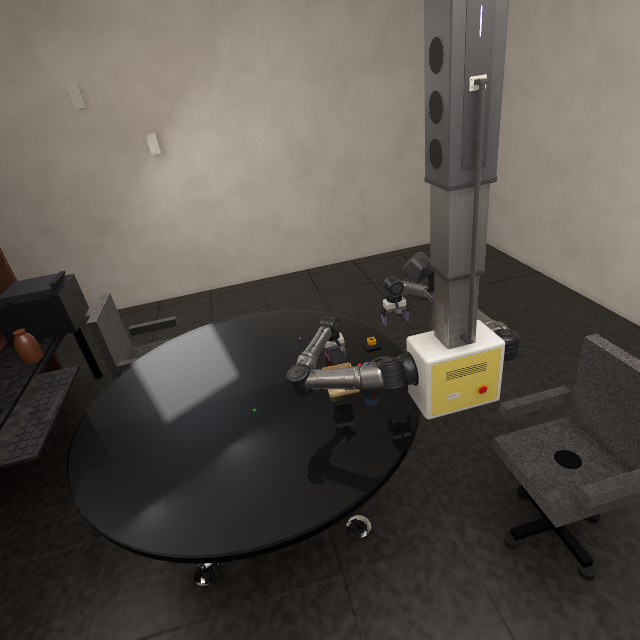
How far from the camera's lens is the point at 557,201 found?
4047 mm

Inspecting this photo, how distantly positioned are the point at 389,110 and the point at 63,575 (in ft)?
16.099

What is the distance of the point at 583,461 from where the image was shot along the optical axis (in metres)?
1.855

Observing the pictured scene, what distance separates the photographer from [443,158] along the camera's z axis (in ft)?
3.869

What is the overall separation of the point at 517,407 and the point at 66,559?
8.131 feet

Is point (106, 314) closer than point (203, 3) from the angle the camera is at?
Yes

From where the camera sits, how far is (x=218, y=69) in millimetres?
4206

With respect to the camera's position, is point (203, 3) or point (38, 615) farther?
point (203, 3)

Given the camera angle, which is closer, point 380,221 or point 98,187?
point 98,187

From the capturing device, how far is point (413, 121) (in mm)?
4861

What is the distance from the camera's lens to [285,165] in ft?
15.625

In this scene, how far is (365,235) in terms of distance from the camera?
5.365 meters

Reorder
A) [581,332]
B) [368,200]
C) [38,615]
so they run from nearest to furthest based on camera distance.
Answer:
[38,615], [581,332], [368,200]

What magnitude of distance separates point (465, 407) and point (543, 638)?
1.046m

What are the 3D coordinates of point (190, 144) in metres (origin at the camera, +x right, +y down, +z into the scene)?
(-1.344, -1.821, 4.451)

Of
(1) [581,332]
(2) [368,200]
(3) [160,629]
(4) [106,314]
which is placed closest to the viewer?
(3) [160,629]

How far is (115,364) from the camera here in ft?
9.144

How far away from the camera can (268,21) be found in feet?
13.516

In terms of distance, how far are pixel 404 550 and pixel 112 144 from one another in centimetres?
439.4

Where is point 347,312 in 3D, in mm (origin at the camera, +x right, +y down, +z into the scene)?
(275, -75, 4295)

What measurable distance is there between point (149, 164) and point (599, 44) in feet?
13.450

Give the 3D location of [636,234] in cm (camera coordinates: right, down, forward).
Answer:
(244.9, -66.2, 332.0)

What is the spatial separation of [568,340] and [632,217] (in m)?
1.056
